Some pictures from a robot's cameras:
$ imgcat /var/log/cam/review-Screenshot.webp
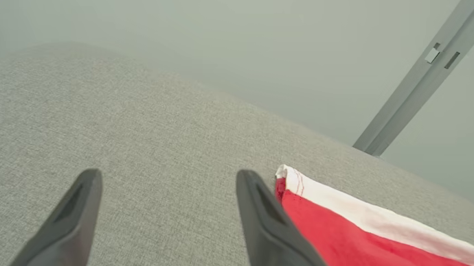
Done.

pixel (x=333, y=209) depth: 295 mm
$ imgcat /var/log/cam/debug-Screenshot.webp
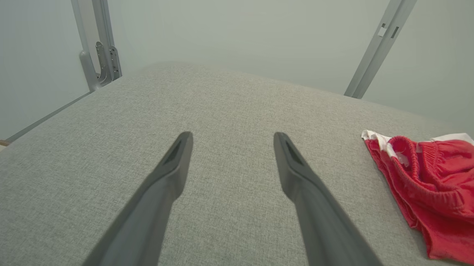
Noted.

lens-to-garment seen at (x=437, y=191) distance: 183 mm
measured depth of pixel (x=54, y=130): 224 mm
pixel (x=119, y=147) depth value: 217 mm
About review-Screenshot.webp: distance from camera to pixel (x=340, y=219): 287 mm
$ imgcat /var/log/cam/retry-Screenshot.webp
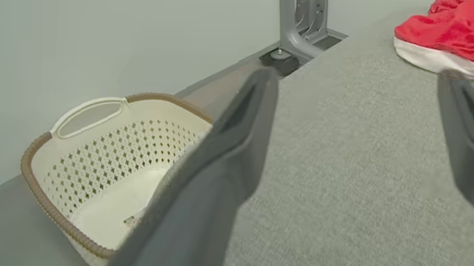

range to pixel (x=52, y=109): 619 mm
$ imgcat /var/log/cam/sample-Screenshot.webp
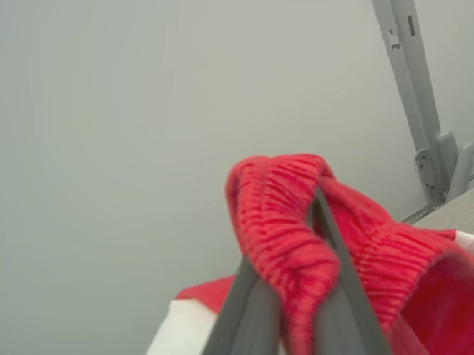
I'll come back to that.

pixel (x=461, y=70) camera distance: 580 mm
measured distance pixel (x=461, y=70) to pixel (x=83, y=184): 651 mm
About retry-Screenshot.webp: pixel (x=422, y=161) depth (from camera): 263 mm
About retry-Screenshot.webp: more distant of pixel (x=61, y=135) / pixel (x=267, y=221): Pixel (x=61, y=135)
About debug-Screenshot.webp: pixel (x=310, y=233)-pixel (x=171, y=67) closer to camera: Pixel (x=310, y=233)
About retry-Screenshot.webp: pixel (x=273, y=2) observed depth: 844 mm
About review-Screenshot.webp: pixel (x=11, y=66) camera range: 305 mm
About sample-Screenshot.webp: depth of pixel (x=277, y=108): 543 mm
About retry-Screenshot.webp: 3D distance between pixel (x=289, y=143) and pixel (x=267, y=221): 65 mm
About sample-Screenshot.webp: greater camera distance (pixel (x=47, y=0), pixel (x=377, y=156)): Pixel (x=377, y=156)
